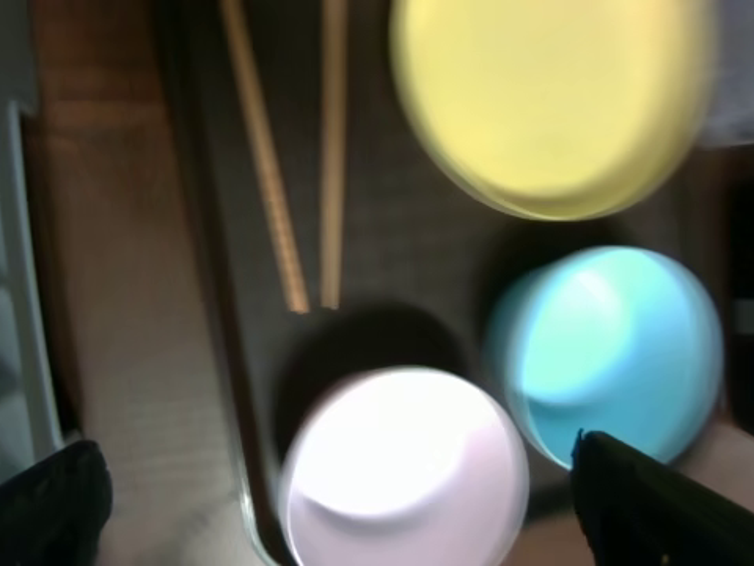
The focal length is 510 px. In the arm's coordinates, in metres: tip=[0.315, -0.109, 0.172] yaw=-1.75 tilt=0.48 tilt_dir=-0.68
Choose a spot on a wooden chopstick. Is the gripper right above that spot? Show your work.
Wooden chopstick: at (239, 41)
Going straight down, the gripper lands at: (245, 335)
Error right in the image ~ -0.005 m
Error up in the image ~ 0.149 m
Image right, in the arm's axes = (cos(yaw), sin(yaw)) = (cos(-1.75), sin(-1.75)) = (-0.178, -0.984)
Image up, in the arm's axes = (-sin(yaw), cos(yaw)) = (0.984, -0.178)
Move = error right * image right + error up * image up = -0.005 * (-0.178, -0.984) + 0.149 * (0.984, -0.178) = (0.148, -0.022) m
Target = tip + move = (0.315, -0.109) + (0.148, -0.022) = (0.463, -0.131) m
Length of the move = sqrt(0.148**2 + (-0.022)**2) = 0.150 m
Lined up (within 0.02 m)? 0.150 >= 0.02, so no
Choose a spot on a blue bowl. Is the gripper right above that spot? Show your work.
Blue bowl: at (602, 343)
Going straight down, the gripper lands at: (245, 335)
Error right in the image ~ 0.216 m
Error up in the image ~ -0.009 m
Image right, in the arm's axes = (cos(yaw), sin(yaw)) = (cos(-1.75), sin(-1.75)) = (-0.178, -0.984)
Image up, in the arm's axes = (-sin(yaw), cos(yaw)) = (0.984, -0.178)
Move = error right * image right + error up * image up = 0.216 * (-0.178, -0.984) + (-0.009) * (0.984, -0.178) = (-0.047, -0.211) m
Target = tip + move = (0.315, -0.109) + (-0.047, -0.211) = (0.268, -0.320) m
Length of the move = sqrt((-0.047)**2 + (-0.211)**2) = 0.216 m
Lined up (within 0.02 m)? 0.216 >= 0.02, so no
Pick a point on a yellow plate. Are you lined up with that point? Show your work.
Yellow plate: at (553, 87)
Going straight down, the gripper lands at: (245, 335)
Error right in the image ~ 0.174 m
Error up in the image ~ 0.141 m
Image right, in the arm's axes = (cos(yaw), sin(yaw)) = (cos(-1.75), sin(-1.75)) = (-0.178, -0.984)
Image up, in the arm's axes = (-sin(yaw), cos(yaw)) = (0.984, -0.178)
Move = error right * image right + error up * image up = 0.174 * (-0.178, -0.984) + 0.141 * (0.984, -0.178) = (0.108, -0.196) m
Target = tip + move = (0.315, -0.109) + (0.108, -0.196) = (0.423, -0.305) m
Length of the move = sqrt(0.108**2 + (-0.196)**2) = 0.224 m
Lined up (within 0.02 m)? 0.224 >= 0.02, so no
